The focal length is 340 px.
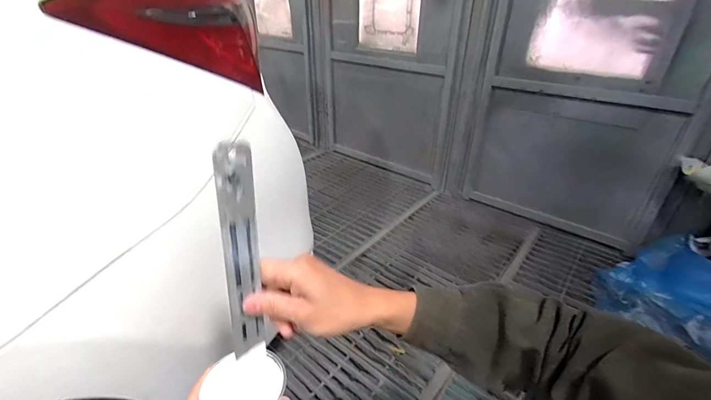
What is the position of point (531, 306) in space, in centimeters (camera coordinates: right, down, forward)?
(19.4, 11.8, 37.8)

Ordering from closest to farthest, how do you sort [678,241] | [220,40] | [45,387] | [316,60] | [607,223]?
[45,387] < [220,40] < [678,241] < [607,223] < [316,60]

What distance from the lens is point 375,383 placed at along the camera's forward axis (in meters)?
1.03

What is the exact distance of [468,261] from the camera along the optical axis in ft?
4.69

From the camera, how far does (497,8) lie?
1330 mm

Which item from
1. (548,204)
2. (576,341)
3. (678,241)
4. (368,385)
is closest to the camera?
(576,341)

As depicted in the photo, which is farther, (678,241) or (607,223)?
(607,223)

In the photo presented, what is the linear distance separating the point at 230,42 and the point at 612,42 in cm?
127.9

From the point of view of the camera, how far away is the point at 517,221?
1700 millimetres

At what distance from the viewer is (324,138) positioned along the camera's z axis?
91.57 inches

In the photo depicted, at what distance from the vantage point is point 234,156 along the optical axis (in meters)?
0.28

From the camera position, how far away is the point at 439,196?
1.90 meters

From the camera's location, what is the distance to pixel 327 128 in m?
2.27

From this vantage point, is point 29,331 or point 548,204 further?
point 548,204

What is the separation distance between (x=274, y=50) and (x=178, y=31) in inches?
76.28

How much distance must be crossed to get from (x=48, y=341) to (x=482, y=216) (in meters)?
1.75

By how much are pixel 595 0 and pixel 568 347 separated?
130.6 cm

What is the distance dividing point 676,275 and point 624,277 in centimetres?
13.6

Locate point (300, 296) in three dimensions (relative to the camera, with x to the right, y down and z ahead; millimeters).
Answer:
(-52, 91, 322)

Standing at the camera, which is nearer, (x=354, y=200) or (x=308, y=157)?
(x=354, y=200)

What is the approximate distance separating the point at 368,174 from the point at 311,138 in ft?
1.72

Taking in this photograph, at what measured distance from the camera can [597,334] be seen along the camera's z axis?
0.32 m

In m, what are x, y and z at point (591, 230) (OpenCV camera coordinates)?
(1.016, 0.131, 1.472)
